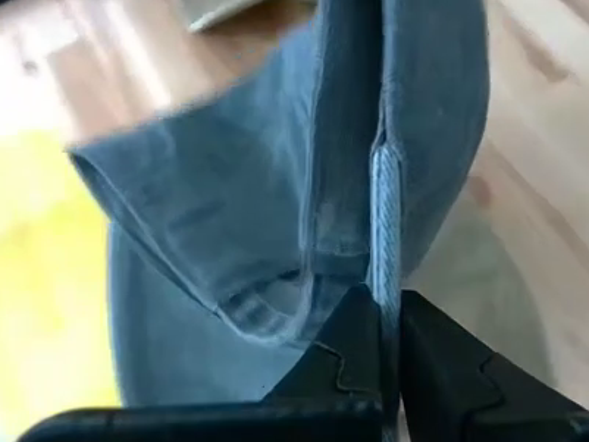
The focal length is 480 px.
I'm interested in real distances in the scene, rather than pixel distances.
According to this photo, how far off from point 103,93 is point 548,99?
0.371m

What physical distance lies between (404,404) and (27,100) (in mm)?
472

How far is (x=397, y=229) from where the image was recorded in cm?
10.1

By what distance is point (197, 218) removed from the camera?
0.708ft

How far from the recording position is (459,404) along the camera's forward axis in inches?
2.31

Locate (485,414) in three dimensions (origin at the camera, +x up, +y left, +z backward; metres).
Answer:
(-0.023, -0.023, -0.054)

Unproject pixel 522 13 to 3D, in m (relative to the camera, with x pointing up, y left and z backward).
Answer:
(0.172, -0.189, -0.375)

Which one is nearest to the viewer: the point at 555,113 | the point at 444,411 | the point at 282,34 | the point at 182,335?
the point at 444,411

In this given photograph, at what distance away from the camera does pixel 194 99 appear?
41.6 centimetres

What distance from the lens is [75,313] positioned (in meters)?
0.361

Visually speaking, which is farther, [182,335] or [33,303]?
[33,303]

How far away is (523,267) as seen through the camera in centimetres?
29.6

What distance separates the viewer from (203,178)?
0.224 m

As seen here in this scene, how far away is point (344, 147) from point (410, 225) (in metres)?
0.027

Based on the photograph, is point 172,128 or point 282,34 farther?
point 282,34

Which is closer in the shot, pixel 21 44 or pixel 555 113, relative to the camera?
pixel 555 113

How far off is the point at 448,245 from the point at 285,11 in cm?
26.5

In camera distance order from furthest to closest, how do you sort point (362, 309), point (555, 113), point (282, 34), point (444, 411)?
point (282, 34) → point (555, 113) → point (362, 309) → point (444, 411)

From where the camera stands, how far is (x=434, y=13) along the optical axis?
106mm

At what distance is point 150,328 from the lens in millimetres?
213

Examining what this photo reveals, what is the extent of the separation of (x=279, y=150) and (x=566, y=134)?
22.9 cm

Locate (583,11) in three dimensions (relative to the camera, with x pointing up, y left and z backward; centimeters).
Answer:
(17.3, -23.6, -36.2)

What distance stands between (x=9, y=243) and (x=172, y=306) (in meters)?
0.249
